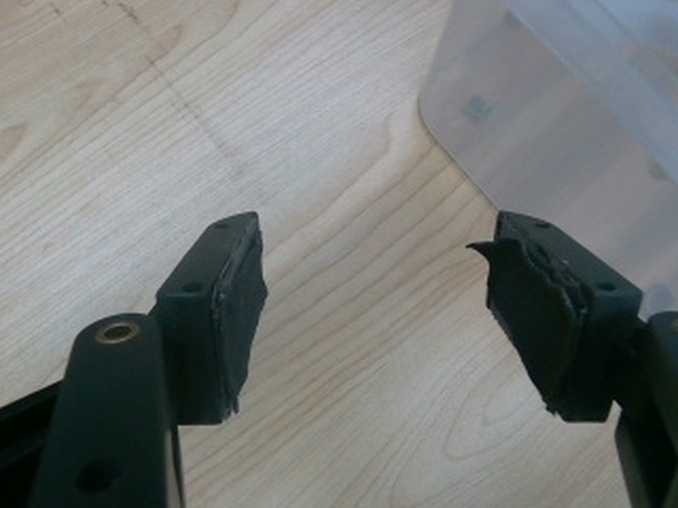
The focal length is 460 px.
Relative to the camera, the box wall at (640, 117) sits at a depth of 11.3 centimeters.
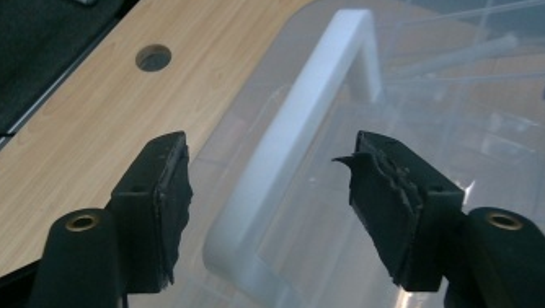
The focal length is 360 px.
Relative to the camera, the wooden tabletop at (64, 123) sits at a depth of 42.4 centimeters.
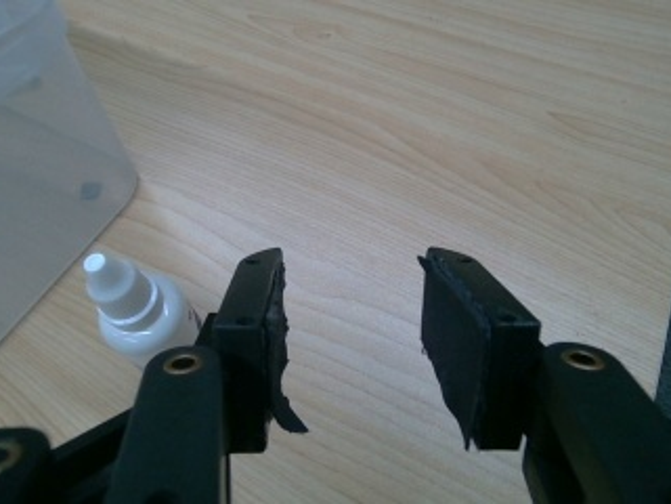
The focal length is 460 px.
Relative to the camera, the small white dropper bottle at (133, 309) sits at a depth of 14.1 centimeters.
